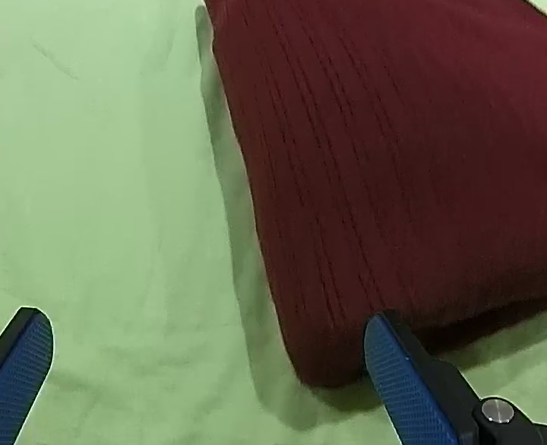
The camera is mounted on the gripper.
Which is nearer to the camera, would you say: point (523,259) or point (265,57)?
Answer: point (523,259)
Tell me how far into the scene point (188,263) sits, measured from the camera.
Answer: 21.6 centimeters
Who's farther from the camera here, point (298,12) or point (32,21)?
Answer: point (32,21)
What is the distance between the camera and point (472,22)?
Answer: 23.3 centimeters
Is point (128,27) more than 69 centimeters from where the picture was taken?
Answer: no
